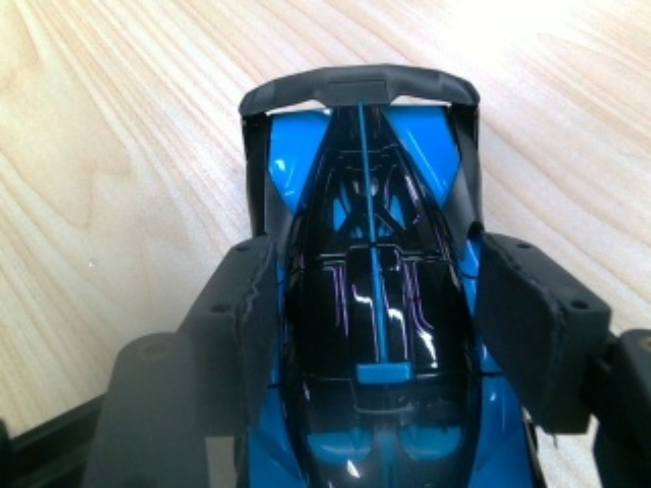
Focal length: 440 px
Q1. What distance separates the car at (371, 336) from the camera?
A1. 8.4 centimetres

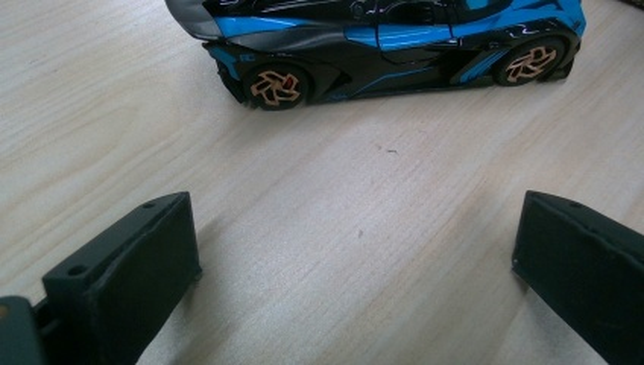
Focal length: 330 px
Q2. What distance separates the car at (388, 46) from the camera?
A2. 10.4 centimetres

